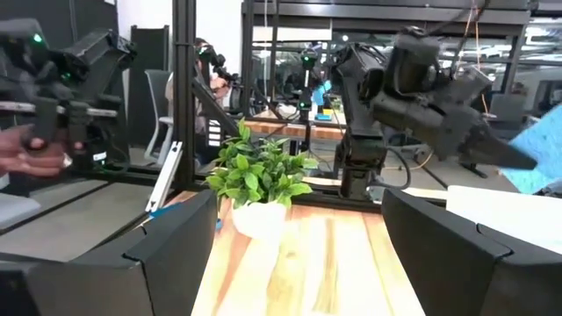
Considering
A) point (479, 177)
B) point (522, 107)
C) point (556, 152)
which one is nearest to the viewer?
point (556, 152)

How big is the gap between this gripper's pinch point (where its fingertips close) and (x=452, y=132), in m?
0.287

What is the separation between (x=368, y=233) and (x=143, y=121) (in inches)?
141.80

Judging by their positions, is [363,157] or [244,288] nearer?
[244,288]

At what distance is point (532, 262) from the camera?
0.055 m

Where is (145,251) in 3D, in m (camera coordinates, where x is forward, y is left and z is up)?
(0.062, 0.029, -0.021)

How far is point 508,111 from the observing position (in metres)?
3.900

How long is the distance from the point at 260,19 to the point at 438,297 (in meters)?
3.813

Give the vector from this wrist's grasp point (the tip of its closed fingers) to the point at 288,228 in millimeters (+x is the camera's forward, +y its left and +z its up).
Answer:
(374, -5, -107)

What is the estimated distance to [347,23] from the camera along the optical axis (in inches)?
145.72

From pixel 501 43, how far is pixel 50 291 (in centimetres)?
506.0

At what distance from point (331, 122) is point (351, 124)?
1.170 meters

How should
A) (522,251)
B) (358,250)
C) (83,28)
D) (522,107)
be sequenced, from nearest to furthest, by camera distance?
(522,251) → (358,250) → (83,28) → (522,107)

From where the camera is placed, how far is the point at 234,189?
14.86 inches

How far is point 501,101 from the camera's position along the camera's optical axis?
390.0 centimetres

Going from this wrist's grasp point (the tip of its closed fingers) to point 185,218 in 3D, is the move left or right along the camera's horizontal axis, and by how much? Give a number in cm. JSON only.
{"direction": "left", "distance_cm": 3.7}

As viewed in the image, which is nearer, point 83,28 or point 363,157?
point 363,157

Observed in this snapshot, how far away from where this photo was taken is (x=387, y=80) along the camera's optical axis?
40.3 cm

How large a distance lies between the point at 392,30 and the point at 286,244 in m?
3.962

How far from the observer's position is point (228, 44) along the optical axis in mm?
3522

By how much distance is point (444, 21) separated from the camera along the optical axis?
142.92 inches

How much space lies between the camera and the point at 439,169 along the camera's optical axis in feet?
12.128

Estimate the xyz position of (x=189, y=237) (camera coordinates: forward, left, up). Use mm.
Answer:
(80, 25, -23)

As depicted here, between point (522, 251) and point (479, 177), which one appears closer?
point (522, 251)

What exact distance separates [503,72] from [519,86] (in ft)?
0.971

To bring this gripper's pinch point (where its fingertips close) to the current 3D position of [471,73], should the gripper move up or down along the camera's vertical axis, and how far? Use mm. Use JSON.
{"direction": "up", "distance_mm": 124}

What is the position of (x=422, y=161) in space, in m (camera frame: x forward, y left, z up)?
(3.910, -1.978, -0.097)
